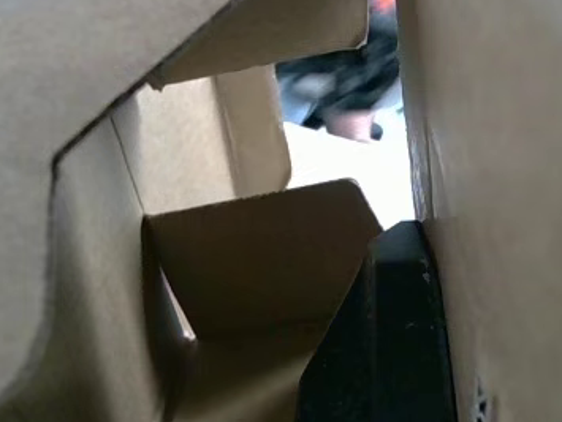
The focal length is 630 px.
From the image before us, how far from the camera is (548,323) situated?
0.166 ft

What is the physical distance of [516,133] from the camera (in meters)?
0.055

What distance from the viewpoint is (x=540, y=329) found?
0.052 m

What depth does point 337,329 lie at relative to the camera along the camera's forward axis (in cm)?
7.2

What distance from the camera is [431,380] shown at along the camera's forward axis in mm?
62

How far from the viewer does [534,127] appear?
5.1 centimetres

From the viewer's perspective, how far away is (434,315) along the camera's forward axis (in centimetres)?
6.7

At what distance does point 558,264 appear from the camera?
0.049 m
